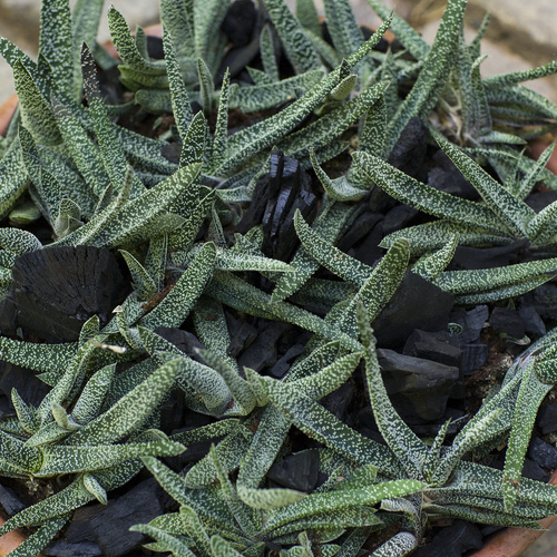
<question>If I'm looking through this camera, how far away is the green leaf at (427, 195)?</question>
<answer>40.3 centimeters</answer>
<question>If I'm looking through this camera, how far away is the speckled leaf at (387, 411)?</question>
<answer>35.0 centimeters</answer>
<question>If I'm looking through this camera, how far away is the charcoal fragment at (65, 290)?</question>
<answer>37.5 centimeters</answer>
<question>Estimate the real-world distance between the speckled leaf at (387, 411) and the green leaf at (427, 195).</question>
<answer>10.0 centimeters</answer>
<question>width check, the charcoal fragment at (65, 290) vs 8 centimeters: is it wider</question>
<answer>Nope</answer>
